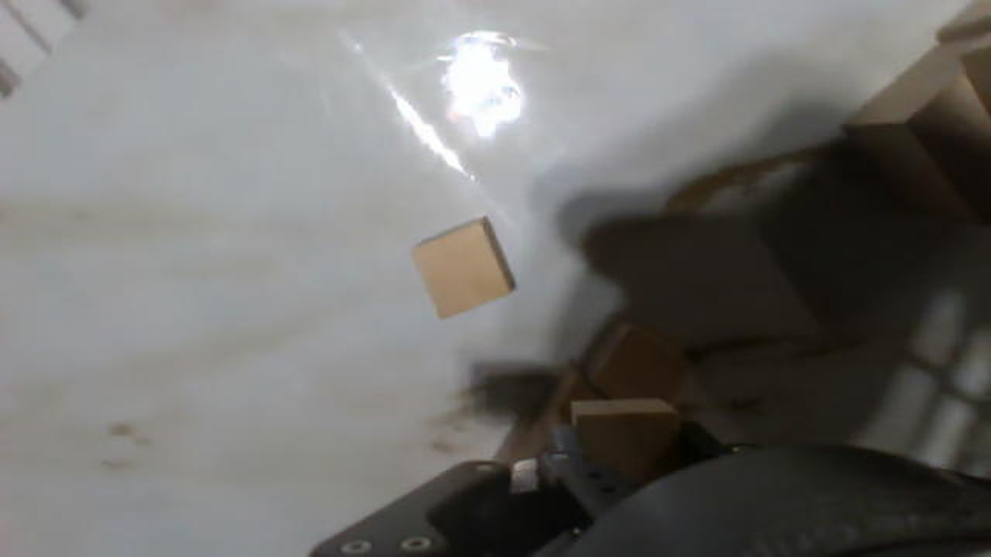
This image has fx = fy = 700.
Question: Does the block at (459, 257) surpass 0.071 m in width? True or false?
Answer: false

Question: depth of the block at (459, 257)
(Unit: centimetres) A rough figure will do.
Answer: approximately 27 cm

